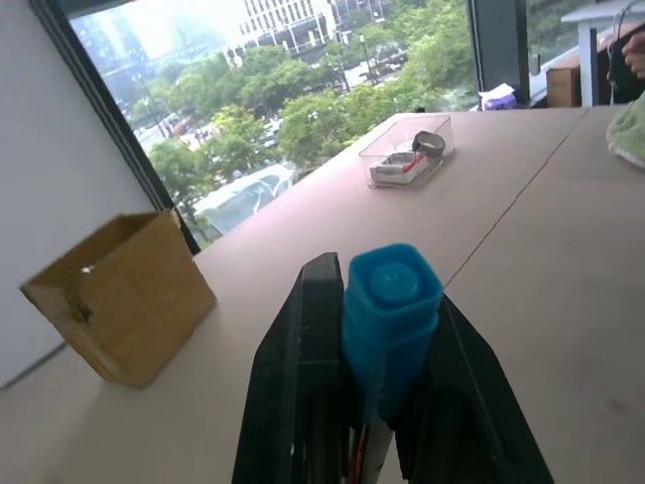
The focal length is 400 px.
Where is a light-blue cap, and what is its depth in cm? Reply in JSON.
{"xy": [390, 310], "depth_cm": 5.7}
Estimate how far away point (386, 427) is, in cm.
6.9
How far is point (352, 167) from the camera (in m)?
0.656
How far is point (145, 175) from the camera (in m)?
0.736
